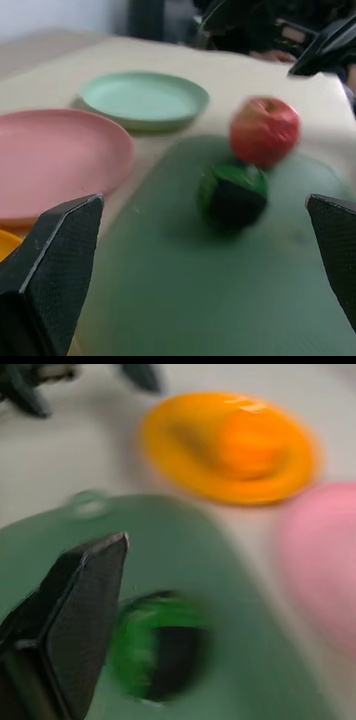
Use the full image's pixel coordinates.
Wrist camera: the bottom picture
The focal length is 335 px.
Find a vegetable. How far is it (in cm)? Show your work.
Position in the image: (154, 656)
Edge pixels: (141, 701), (176, 591)
Size in pixels = sqrt((176 - 141)^2 + (701 - 591)^2) = 115 px
Physical size ≈ 6.1 cm
Depth = focal length * physical size / size in pixels = 335 * 6.1 / 115 = 17.8 cm
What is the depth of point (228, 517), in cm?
31.3
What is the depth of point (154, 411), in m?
0.391
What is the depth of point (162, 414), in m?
0.394
